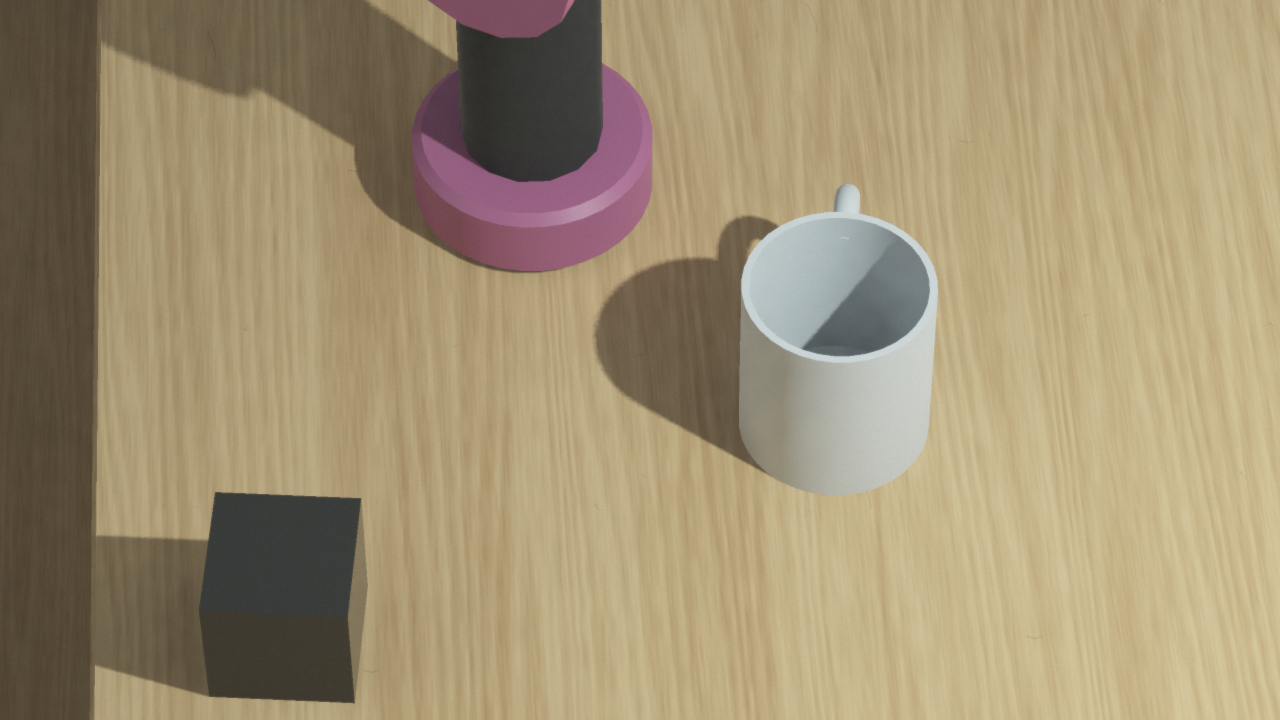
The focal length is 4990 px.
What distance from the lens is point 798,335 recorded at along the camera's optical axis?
6.483ft

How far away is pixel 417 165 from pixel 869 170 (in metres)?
0.188

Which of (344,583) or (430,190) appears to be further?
(430,190)

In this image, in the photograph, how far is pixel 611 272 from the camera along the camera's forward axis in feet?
6.611

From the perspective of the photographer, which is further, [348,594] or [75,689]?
[75,689]

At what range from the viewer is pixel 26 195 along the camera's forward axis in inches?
119.69

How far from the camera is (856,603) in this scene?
191.0 centimetres

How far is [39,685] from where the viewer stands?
2.810 meters

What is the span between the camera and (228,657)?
1863 millimetres

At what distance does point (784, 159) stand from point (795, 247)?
0.127 meters

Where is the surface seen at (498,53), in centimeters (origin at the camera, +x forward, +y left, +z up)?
(194.4, 5.5, 11.9)

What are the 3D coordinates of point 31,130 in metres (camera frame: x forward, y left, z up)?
(3.073, 0.375, 0.141)

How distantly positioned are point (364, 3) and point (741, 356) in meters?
0.282

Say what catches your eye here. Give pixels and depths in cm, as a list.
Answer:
- mug [836, 310]: 196.8 cm

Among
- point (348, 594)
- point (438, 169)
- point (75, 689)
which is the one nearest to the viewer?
point (348, 594)

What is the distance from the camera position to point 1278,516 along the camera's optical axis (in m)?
1.936

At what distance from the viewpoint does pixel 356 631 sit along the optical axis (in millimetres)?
1876

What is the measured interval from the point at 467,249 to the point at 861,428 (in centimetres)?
19.7
